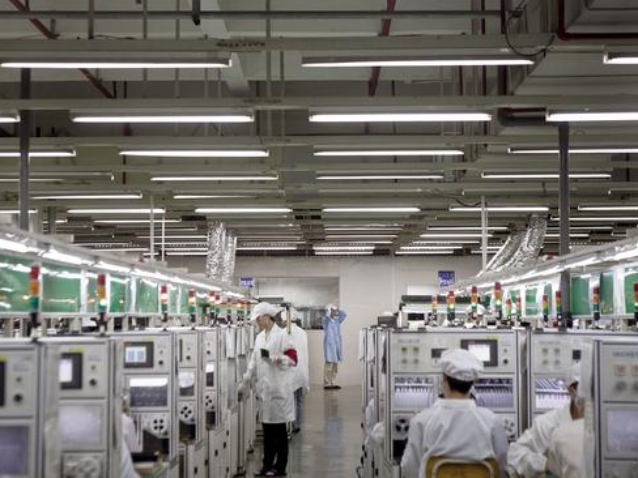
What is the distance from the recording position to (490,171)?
1164cm

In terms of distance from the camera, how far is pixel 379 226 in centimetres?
1922

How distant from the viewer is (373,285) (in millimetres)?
27291

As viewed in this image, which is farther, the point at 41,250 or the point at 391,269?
the point at 391,269

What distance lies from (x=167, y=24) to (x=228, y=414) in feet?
14.5

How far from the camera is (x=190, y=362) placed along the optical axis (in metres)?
9.10

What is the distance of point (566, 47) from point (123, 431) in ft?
12.8

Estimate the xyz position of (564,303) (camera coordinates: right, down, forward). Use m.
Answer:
(2.41, 0.64, 10.05)

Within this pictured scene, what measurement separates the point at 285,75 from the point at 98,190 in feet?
10.2

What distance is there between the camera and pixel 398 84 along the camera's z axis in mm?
12962

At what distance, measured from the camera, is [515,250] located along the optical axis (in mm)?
17554

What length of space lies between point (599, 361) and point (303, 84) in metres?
8.54

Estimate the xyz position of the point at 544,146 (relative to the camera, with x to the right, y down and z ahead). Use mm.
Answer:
(2270, -928, 10302)

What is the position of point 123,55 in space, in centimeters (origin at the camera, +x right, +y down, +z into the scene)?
(-128, -120, 667)

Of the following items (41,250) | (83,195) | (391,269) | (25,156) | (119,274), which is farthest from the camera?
(391,269)

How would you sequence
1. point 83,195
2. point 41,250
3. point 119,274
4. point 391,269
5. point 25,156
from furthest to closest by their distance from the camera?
point 391,269 > point 83,195 > point 119,274 > point 25,156 > point 41,250

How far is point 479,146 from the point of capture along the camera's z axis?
1120cm

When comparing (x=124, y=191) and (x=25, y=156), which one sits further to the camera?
(x=124, y=191)

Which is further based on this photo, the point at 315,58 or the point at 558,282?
the point at 558,282

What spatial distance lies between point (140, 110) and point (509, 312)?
24.0ft

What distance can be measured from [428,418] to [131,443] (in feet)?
7.45

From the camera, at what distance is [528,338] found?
7305 mm

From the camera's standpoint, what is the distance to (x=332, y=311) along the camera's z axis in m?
24.9
